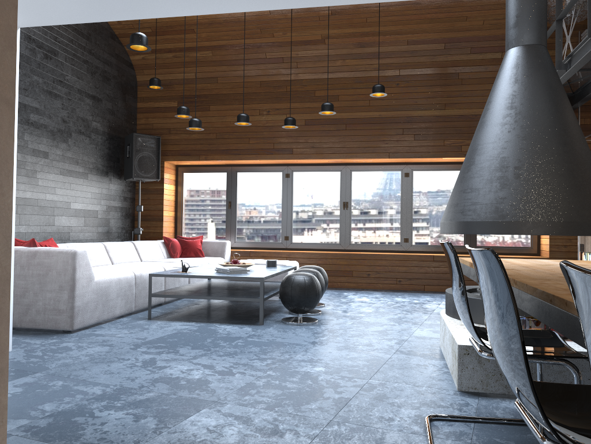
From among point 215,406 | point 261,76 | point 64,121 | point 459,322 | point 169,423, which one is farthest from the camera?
point 261,76

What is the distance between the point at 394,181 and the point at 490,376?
5564mm

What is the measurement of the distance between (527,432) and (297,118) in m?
6.32

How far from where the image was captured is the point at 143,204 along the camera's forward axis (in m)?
8.41

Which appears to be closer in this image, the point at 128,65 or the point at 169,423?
the point at 169,423

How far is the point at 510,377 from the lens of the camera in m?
1.20

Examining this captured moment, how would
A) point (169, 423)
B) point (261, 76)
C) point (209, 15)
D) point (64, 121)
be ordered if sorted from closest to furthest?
1. point (169, 423)
2. point (64, 121)
3. point (209, 15)
4. point (261, 76)

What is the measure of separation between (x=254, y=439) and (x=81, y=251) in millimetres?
2731

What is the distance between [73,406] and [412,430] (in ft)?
5.21

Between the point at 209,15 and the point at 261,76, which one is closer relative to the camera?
the point at 209,15

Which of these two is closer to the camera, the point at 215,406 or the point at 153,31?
the point at 215,406

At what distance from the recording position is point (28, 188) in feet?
19.6

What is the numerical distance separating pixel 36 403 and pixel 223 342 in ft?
5.18

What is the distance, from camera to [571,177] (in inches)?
129

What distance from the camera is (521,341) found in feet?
3.47

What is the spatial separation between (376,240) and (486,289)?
6.91 meters

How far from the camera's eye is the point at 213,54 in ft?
26.1

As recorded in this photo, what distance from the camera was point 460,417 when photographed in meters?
2.33

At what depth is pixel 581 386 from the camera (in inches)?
57.7

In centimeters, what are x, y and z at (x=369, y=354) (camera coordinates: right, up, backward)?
(52, -93, -359)

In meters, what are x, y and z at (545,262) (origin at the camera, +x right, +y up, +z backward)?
(1.17, -0.20, -2.40)

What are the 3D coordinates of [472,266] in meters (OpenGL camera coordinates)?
(0.79, -0.20, -2.29)

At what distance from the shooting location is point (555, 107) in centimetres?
346
